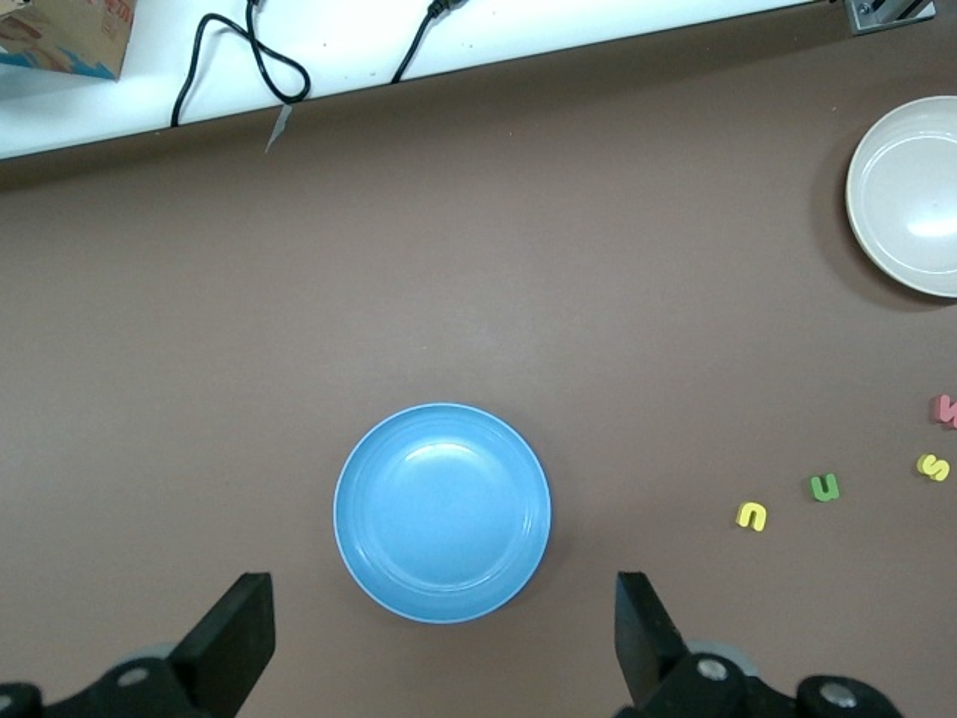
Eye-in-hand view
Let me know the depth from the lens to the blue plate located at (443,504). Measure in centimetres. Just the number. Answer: 54.2
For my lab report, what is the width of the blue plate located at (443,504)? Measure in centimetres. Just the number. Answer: 19.6
